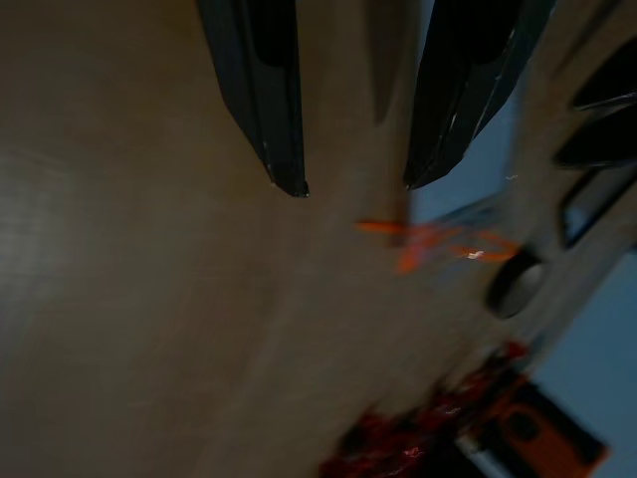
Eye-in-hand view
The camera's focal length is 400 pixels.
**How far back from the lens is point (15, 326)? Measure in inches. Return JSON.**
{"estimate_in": 3.7}

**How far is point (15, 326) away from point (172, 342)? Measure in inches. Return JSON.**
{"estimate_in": 1.6}

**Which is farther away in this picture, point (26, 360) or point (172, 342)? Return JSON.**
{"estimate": "point (172, 342)"}

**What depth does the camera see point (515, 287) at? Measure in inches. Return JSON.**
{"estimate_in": 10.1}

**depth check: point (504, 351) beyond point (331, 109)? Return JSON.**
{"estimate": true}

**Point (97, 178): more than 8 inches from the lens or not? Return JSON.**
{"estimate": false}

